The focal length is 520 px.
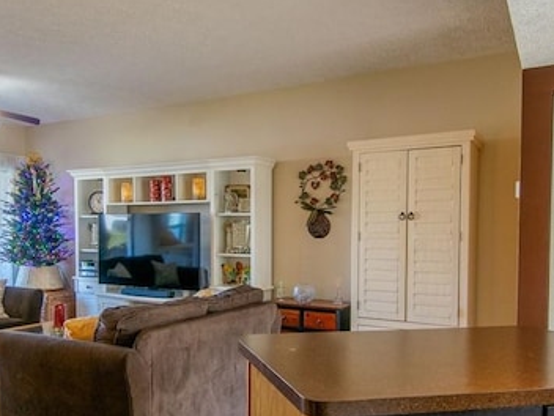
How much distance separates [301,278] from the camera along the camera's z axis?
4.93 metres

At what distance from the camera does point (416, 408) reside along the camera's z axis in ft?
3.58

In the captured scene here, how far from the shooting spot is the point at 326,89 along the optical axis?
4930 mm

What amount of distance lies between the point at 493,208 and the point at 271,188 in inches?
77.2

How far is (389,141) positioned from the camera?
4.18 meters

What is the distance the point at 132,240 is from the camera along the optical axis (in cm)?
547

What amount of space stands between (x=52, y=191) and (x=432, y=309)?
451 centimetres

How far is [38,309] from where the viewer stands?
189 inches

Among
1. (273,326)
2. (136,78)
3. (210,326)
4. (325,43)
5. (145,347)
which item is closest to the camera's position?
(145,347)

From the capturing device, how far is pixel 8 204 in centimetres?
606

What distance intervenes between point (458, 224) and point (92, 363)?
9.19ft

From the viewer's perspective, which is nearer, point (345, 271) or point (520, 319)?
point (520, 319)

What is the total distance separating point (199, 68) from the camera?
450cm

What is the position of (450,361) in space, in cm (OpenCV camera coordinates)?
(47, 42, 144)

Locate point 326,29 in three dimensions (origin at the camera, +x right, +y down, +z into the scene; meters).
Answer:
(0.32, -1.20, 3.70)

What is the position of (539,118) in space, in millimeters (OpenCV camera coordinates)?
(1454, -485, 3107)

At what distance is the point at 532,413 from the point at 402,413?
0.33 m

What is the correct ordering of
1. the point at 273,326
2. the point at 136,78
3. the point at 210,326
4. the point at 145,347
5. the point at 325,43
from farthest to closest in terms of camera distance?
the point at 136,78
the point at 325,43
the point at 273,326
the point at 210,326
the point at 145,347

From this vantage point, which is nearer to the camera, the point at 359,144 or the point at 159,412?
the point at 159,412

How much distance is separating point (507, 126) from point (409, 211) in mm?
970

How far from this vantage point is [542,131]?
3100 millimetres

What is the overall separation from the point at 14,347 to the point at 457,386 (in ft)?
7.38
